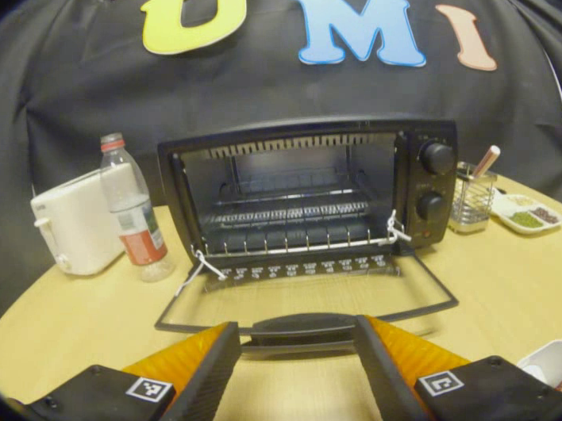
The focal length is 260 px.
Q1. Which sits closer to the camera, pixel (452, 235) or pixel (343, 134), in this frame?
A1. Pixel (343, 134)

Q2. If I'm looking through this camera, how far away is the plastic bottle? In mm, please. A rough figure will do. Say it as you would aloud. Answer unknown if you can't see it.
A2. Two hundred ninety-eight millimetres

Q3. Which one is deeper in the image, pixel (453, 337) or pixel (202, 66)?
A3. Pixel (202, 66)

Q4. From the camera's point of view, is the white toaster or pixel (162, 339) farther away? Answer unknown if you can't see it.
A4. The white toaster

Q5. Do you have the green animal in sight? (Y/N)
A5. N

